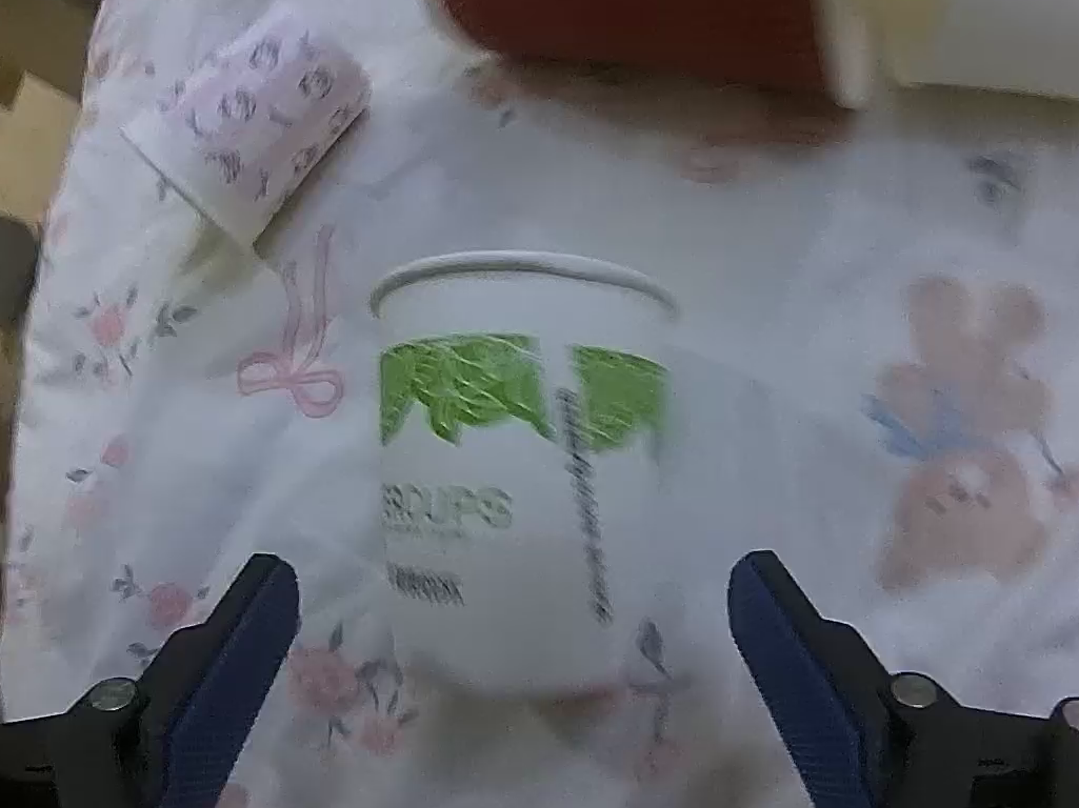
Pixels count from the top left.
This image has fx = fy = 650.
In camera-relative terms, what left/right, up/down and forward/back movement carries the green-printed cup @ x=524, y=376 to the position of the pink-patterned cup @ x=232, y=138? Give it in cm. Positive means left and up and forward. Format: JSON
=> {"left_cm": 8.8, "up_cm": 7.5, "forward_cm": 6.1}
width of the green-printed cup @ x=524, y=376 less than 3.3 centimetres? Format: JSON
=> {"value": false}
